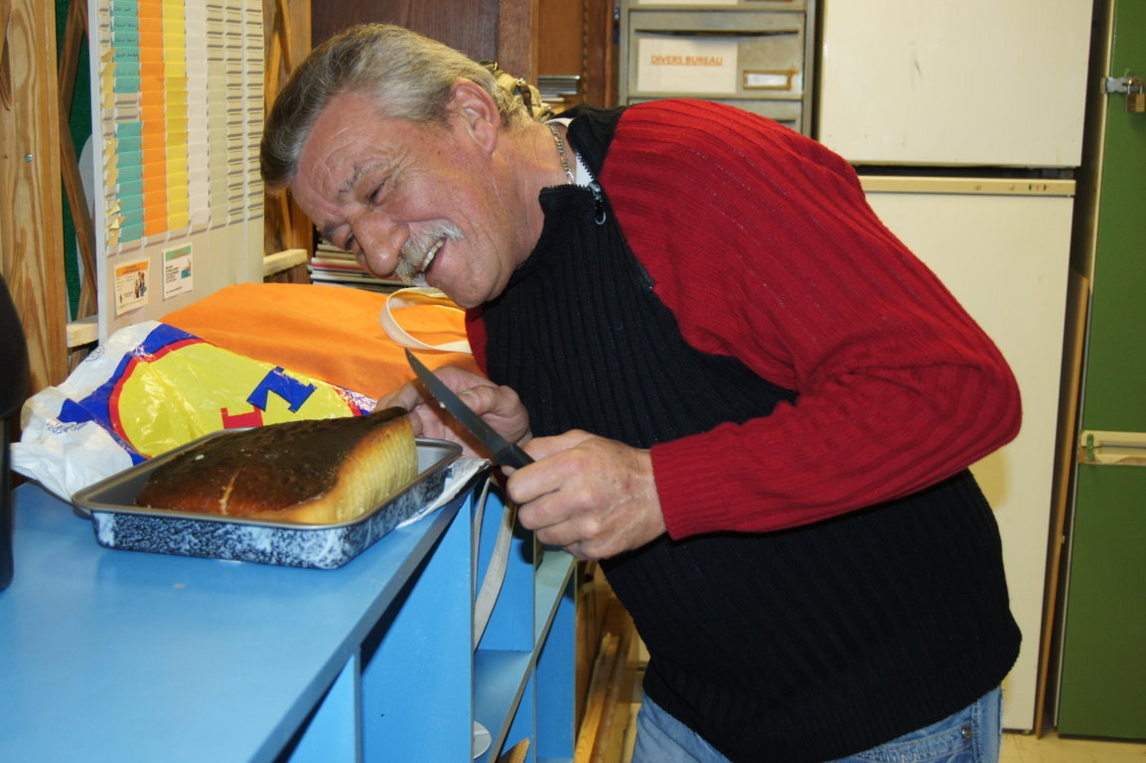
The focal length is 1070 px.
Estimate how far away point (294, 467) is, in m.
0.90
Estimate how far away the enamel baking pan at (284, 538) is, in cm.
84.0
